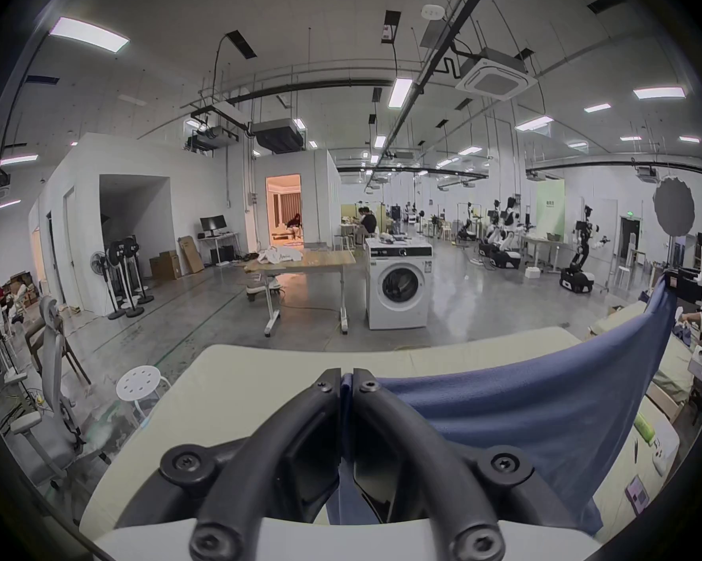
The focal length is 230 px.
How far into the scene is pixel x=229, y=292, counting from the camera (meters)? Just the number.
Answer:
3.38
what is distance of pixel x=202, y=186 to the camera
Measure in meters. Just the number.
Answer:
4.88
Pixel x=362, y=159 vs pixel x=520, y=138: is the first one nearer the camera? Reply YES or NO.
Answer:
NO
